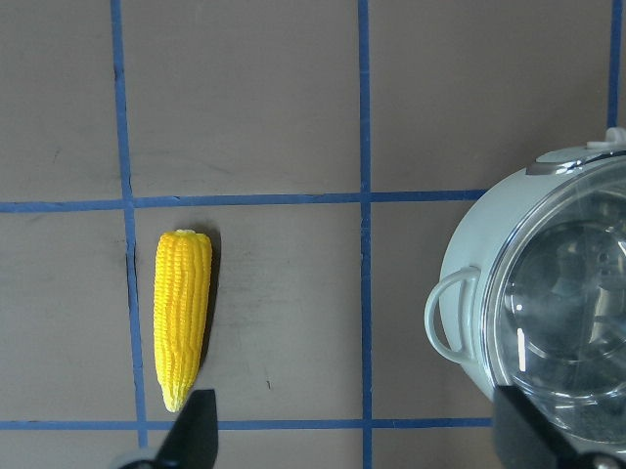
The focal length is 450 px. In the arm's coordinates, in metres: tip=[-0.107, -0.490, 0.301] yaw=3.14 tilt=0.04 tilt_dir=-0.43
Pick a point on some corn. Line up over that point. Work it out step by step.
Corn: at (183, 251)
Spot straight below the gripper: (337, 265)
Offset right in the picture ~ -0.144 m
Offset up in the picture ~ 0.021 m
Picture right, in the arm's axes = (cos(yaw), sin(yaw)) = (cos(3.14), sin(3.14)) = (-1.000, 0.002)
Picture up, in the arm's axes = (-sin(yaw), cos(yaw)) = (-0.002, -1.000)
Move = offset right * picture right + offset up * picture up = -0.144 * (-1.000, 0.002) + 0.021 * (-0.002, -1.000) = (0.144, -0.021) m
Target = tip + move = (-0.107, -0.490) + (0.144, -0.021) = (0.037, -0.511) m
Length of the move = sqrt(0.144**2 + (-0.021)**2) = 0.146 m
Lined up to begin with (within 0.02 m)? 0.146 >= 0.02, so no
